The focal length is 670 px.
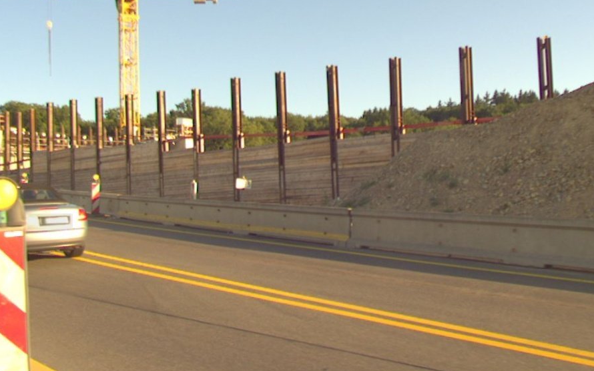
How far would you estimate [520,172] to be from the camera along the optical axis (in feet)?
55.3

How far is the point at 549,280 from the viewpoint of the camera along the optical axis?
30.7 feet

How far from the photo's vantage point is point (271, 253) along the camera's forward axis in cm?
1311

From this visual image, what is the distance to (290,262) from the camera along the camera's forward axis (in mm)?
11631

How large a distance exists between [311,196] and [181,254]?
650 inches

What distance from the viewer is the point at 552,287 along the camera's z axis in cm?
921

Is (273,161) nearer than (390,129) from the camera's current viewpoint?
No

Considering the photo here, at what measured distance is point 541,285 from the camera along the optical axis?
919 cm

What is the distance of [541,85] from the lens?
22282 millimetres

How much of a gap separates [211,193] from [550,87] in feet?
58.1

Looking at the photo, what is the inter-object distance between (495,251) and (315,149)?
59.7ft

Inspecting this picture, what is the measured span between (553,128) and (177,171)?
879 inches

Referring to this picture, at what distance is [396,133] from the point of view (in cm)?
2627

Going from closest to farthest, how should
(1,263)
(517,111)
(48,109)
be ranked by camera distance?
(1,263) → (517,111) → (48,109)

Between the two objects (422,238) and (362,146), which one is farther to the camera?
(362,146)

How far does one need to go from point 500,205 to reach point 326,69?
14.1 meters

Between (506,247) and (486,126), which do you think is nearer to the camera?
(506,247)

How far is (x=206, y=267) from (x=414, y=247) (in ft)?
12.9

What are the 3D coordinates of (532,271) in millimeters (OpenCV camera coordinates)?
(3768, 1329, 10544)

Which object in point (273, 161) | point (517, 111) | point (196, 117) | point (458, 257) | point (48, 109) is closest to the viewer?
point (458, 257)

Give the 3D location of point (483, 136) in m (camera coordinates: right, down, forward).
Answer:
(5.40, -1.37, 19.06)

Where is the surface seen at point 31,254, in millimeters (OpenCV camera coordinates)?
(-3930, 992, 10011)

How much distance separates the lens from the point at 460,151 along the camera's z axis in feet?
62.1
